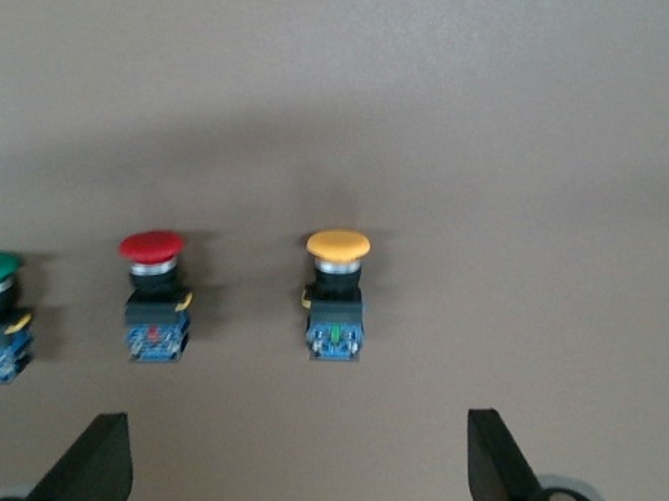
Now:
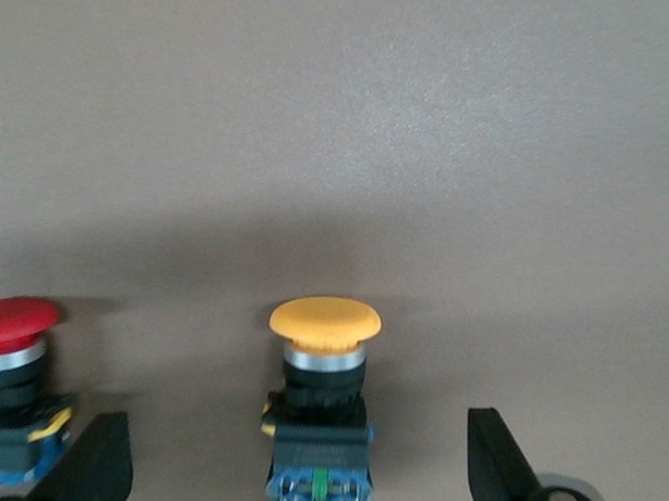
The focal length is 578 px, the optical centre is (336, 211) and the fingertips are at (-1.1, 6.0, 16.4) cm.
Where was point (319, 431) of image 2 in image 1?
[335, 304]
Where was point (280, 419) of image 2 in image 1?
[313, 298]
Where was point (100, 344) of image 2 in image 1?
[204, 258]
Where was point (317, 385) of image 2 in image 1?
[333, 281]
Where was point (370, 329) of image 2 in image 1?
[365, 249]
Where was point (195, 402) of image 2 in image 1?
[262, 289]
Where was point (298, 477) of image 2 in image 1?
[323, 329]
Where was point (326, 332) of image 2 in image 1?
[339, 252]
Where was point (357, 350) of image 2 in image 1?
[357, 260]
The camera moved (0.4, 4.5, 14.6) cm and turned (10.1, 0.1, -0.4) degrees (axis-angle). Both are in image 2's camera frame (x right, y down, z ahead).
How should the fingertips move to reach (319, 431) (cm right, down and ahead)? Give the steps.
In image 1: (335, 304)
Lens distortion: small
Corrected for the turn = (335, 304) rotated by (-10.1, -0.1, 0.4) degrees = (333, 413)
Shift in y = 413 - 431 = -18 px
Pixels from centre = 413 - 211 = 202 px
Depth = (focal length × move down - pixels from centre × move ahead) / shift = (578 × 4.5 - 202 × 14.6) / (-18) = (2601 - 2949.2) / (-18) = -348.2 / (-18) = 19.3 cm
Right of the camera = (x - centre x) × depth / focal length = (319 - 336) × 19.3 / 578 = -0.6 cm
Down from the camera = (y - centre y) × depth / focal length = (431 - 211) × 19.3 / 578 = 7.3 cm
From the fingertips = (right, down, depth) - fingertips = (-0.6, 7.3, 19.3) - (-1.1, 6.0, 16.4) = (0.5, 1.3, 2.9) cm
Between the fingers? no
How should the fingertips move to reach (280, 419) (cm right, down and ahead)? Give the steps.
In image 1: (313, 298)
Lens distortion: small
Corrected for the turn = (313, 298) rotated by (-10.1, -0.1, 0.4) degrees = (310, 406)
Shift in x = 310 - 280 = 30 px
Pixels from centre = 310 - 336 = -26 px
Depth = (focal length × move right - pixels from centre × move ahead) / shift = (578 × 0.4 - (-26) × 14.6) / 30 = (231.2 - (-379.6)) / 30 = 610.8 / 30 = 20.4 cm
Right of the camera = (x - centre x) × depth / focal length = (280 - 336) × 20.4 / 578 = -2.0 cm
Down from the camera = (y - centre y) × depth / focal length = (419 - 211) × 20.4 / 578 = 7.3 cm
From the fingertips = (right, down, depth) - fingertips = (-2.0, 7.3, 20.4) - (-1.1, 6.0, 16.4) = (-0.9, 1.3, 4.0) cm
Between the fingers? no
